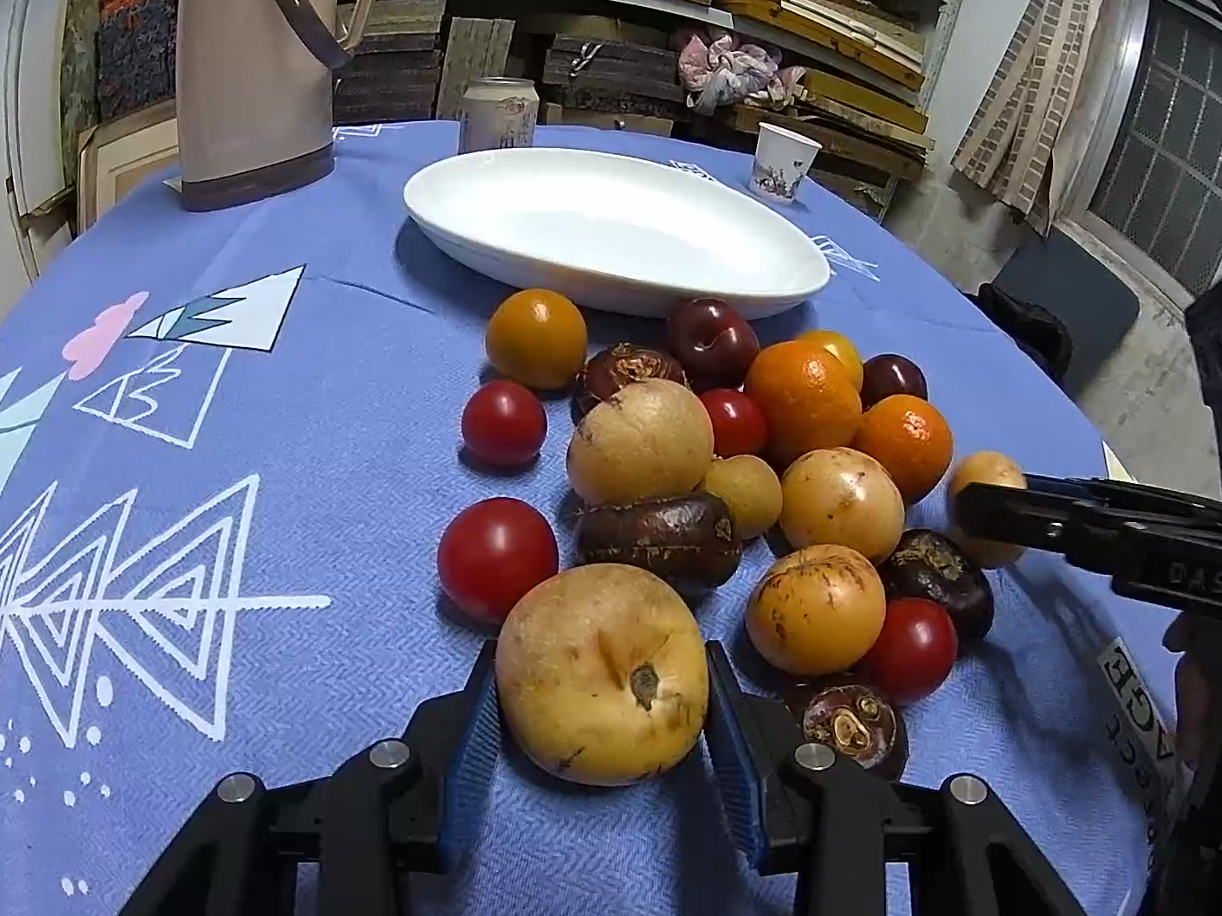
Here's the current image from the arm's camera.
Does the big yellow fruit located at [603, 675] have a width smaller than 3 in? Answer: yes
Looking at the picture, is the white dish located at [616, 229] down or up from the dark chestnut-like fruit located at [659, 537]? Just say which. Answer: up
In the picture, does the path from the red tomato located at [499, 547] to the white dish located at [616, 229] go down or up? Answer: up
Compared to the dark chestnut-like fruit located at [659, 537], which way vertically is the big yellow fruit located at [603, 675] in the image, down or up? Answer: down
